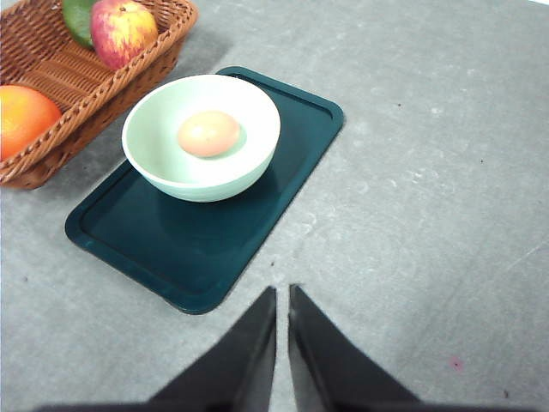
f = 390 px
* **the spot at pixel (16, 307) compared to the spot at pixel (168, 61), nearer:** the spot at pixel (16, 307)
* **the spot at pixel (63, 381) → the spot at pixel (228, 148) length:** 23.2 cm
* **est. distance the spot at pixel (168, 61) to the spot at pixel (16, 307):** 29.4 cm
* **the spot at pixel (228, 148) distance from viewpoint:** 37.8 cm
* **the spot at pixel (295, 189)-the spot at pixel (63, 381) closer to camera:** the spot at pixel (63, 381)
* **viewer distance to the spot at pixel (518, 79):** 46.2 cm
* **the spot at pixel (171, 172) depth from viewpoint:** 36.8 cm
